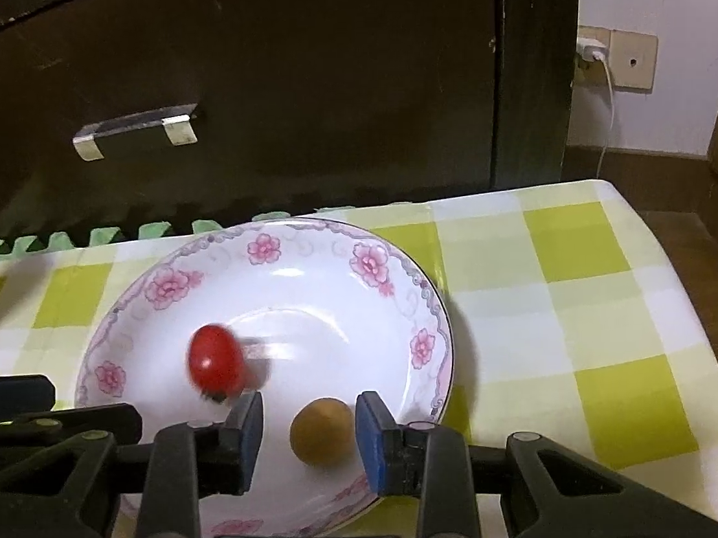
Looking at this image, is the white flowered plate at (329, 309) placed to the right or the left of the tomato at (217, 371)?
=> right
Would the robot find the tomato at (217, 371) narrow enough for its fingers, which open to 0.5 inches? Answer yes or no.
=> No
The small tan-brown round fruit at (322, 429) doesn't move. Which direction in the frame, up or down, does the white flowered plate at (329, 309) have to travel to reach it?
=> down
Hey, how would you shift the small tan-brown round fruit at (322, 429) so it ends up where the tomato at (217, 371) is? Use the camera's left/right, up/down and forward/back. (Unit: inches) Use signs: + is right and up and forward.
=> (-1.9, 0.7, 1.3)
